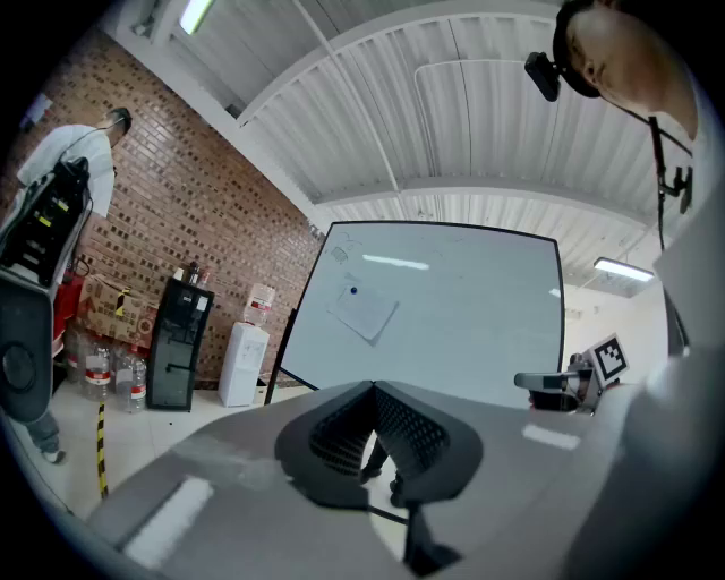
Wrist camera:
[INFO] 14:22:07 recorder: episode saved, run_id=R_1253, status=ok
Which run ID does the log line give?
The run ID is R_1253.
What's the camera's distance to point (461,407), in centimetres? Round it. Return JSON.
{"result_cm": 6}
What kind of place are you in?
You are in an indoor workspace with a high white corrugated ceiling.
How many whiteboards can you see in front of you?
There is one whiteboard.
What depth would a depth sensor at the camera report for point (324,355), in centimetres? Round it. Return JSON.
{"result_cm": 74}
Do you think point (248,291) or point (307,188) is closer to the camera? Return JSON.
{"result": "point (248,291)"}
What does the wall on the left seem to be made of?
It seems to be made of brick.
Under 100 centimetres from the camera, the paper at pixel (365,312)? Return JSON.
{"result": true}
